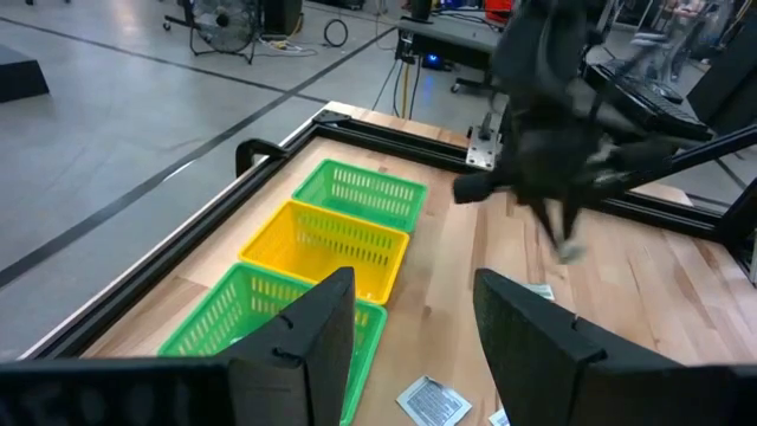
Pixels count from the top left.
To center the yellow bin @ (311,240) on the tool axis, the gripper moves 99 mm left and 137 mm down.
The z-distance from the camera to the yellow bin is 480 mm.
